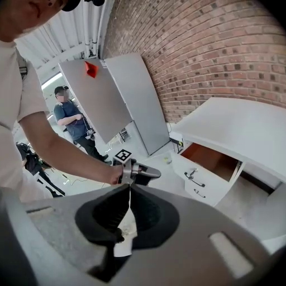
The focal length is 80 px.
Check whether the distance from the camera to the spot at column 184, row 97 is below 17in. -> no
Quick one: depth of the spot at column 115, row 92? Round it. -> about 33in
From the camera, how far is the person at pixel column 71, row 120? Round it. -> about 38in
